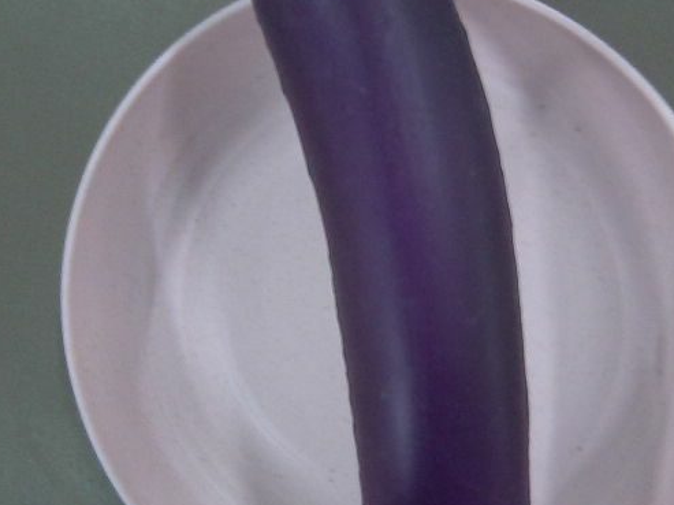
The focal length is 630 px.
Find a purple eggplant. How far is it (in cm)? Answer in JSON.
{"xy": [405, 278], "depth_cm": 9.4}
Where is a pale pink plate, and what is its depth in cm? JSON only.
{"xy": [171, 345], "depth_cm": 22.4}
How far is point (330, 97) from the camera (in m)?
0.093
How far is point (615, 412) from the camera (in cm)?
20.3
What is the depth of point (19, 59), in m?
0.232
